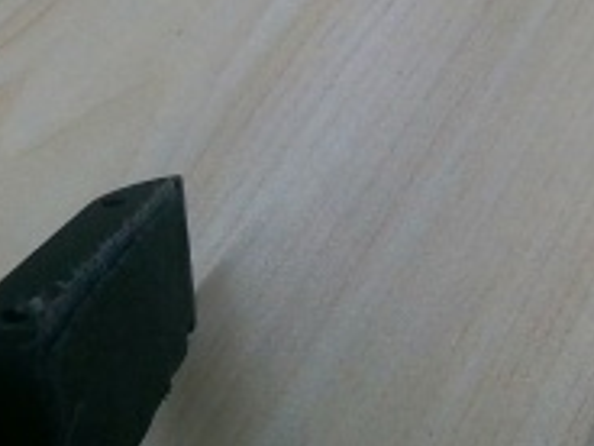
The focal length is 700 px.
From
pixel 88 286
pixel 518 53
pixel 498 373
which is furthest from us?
pixel 518 53

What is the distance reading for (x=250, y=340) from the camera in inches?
4.13

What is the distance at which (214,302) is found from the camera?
0.108 m

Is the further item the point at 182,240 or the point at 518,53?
the point at 518,53

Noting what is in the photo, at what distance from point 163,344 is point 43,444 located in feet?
0.067

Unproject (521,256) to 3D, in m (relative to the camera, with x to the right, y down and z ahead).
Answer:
(0.034, 0.005, 0.104)

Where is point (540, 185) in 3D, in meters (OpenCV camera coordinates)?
(0.039, -0.006, 0.108)

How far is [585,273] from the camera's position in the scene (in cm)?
10.2

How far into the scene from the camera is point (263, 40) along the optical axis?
127mm

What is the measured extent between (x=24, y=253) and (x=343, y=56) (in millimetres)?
61

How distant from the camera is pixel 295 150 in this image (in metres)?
0.117

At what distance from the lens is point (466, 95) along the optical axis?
4.62 inches

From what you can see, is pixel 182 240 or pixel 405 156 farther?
pixel 405 156

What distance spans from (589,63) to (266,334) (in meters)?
0.072

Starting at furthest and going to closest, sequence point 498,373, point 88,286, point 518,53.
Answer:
point 518,53, point 498,373, point 88,286

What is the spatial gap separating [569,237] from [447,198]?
2.0cm

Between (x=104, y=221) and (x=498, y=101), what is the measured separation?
6.9cm

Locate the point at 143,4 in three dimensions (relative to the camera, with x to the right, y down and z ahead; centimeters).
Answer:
(-2.8, -4.1, 13.4)

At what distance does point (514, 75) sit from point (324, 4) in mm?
38

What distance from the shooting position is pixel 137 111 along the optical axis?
0.407 feet

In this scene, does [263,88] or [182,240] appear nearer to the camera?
[182,240]

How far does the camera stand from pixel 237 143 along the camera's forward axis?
0.390ft

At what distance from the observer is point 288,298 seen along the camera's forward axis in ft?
0.350
